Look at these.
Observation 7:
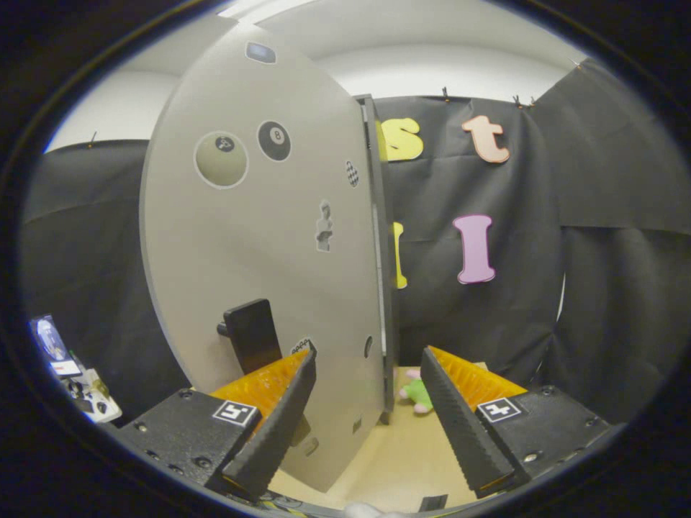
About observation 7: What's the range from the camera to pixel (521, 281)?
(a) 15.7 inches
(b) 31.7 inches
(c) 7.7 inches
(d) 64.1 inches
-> (b)
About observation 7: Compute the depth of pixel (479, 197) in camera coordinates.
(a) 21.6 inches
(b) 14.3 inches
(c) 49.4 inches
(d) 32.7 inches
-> (d)
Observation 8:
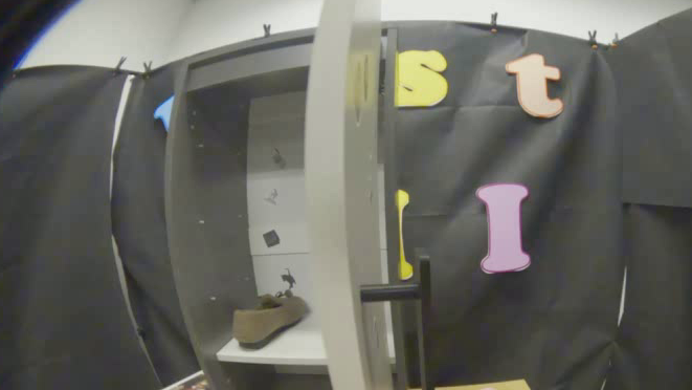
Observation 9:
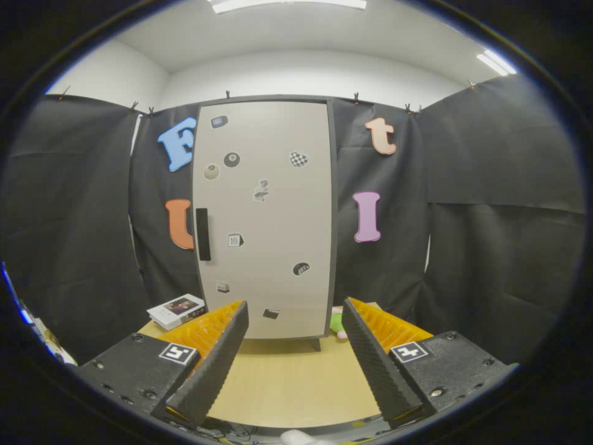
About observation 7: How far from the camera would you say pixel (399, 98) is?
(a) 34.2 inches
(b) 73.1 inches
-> (a)
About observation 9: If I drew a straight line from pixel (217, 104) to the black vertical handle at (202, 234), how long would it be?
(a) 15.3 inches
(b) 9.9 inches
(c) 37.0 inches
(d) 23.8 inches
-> (a)
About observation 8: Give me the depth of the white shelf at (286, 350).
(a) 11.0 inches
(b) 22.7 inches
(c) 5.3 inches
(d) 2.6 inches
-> (b)
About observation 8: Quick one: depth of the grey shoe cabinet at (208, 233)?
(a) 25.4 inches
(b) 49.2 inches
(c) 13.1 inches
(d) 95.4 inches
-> (a)
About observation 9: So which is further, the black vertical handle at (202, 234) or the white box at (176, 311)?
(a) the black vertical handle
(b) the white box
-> (b)
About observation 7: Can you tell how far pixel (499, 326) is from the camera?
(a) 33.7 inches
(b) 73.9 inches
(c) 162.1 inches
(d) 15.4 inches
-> (a)
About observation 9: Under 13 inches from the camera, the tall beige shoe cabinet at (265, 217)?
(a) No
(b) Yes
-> (a)
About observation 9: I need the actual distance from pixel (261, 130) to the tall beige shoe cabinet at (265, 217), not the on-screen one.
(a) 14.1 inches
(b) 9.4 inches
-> (b)
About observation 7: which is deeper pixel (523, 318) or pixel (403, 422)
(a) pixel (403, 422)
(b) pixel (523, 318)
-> (b)
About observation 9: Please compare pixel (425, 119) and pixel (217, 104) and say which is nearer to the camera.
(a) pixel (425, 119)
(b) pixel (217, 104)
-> (b)
